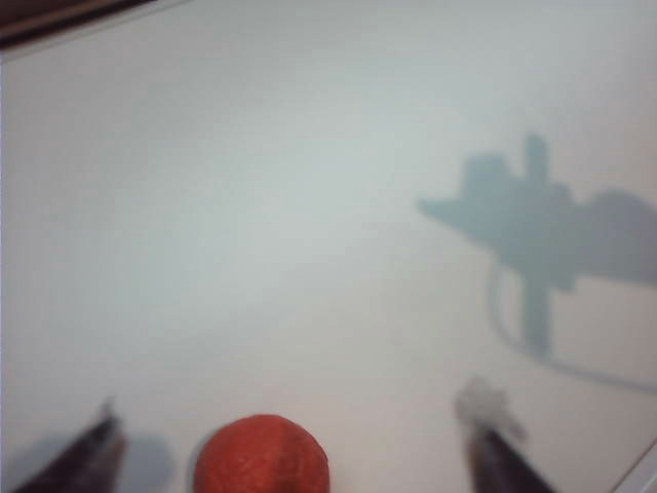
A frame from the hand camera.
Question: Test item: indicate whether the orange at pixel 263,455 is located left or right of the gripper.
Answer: left

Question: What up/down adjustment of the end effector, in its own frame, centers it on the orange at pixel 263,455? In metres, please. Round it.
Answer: down: 0.12

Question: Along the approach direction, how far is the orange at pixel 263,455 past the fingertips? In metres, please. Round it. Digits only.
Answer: 0.09

